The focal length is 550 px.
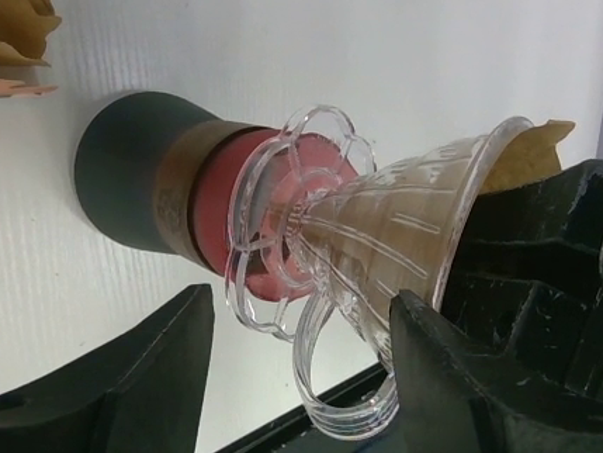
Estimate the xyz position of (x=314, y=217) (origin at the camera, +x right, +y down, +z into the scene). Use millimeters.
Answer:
(4, -3, 195)

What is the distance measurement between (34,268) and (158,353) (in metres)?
0.225

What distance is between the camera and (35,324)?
29.7 cm

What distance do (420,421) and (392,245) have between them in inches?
2.25

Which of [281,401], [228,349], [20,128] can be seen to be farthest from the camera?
[281,401]

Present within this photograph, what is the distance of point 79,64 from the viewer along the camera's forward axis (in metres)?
0.282

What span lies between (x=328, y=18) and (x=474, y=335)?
1.015 feet

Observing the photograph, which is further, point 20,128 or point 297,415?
point 297,415

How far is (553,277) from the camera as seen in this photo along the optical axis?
4.88 inches

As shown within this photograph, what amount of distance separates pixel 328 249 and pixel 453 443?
0.101 meters

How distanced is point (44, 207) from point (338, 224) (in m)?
0.181

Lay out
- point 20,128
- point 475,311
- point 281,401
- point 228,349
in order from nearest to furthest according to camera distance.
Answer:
point 475,311 < point 20,128 < point 228,349 < point 281,401

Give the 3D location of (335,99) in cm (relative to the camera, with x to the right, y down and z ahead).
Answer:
(2.5, -9.4, 41.0)

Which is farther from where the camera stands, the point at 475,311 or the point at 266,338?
the point at 266,338

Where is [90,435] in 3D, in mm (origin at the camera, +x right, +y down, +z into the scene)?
(-26, 26, 68)

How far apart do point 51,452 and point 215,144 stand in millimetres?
183

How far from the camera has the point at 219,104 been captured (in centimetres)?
34.4

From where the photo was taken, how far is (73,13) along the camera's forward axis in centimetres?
27.4

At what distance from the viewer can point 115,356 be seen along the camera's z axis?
0.095 meters

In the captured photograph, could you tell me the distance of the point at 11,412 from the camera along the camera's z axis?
66mm

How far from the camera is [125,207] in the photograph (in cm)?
27.1

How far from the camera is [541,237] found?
12.3 cm

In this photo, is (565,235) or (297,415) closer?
(565,235)
